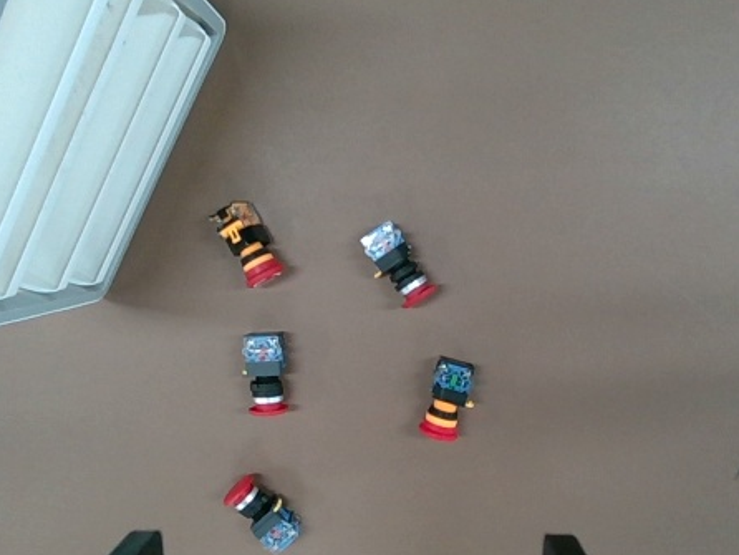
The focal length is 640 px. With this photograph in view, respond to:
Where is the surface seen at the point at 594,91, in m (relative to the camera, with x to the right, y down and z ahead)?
(0.205, -0.169, 0.592)

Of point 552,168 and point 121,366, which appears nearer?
point 552,168

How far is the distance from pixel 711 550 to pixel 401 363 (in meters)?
0.37

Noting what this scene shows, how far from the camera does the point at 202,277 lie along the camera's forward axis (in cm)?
63.0

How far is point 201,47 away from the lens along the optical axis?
0.59 m

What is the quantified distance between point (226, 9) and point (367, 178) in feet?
0.65

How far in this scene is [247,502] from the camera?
0.62 m

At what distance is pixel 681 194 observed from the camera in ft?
1.95

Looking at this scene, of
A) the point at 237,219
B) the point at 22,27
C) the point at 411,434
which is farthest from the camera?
the point at 411,434

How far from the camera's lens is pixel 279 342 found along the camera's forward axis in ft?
2.00

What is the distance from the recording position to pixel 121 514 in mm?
658

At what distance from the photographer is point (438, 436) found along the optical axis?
0.60m

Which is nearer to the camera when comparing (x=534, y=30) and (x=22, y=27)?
(x=22, y=27)

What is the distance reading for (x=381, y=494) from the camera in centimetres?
63.7

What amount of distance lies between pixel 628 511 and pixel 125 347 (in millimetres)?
532

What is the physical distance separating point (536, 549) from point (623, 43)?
49.4cm

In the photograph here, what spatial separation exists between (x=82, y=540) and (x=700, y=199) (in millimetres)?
708

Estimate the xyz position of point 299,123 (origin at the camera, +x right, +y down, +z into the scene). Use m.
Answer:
(-0.065, -0.142, 0.611)

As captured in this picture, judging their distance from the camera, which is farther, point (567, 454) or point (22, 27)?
point (567, 454)

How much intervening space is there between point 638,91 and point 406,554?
50.2cm

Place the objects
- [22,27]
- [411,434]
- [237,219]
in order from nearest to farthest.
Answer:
[22,27] → [237,219] → [411,434]

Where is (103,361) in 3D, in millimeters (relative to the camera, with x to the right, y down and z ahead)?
(-265, 85, 645)

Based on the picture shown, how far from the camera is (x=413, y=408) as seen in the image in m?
0.63
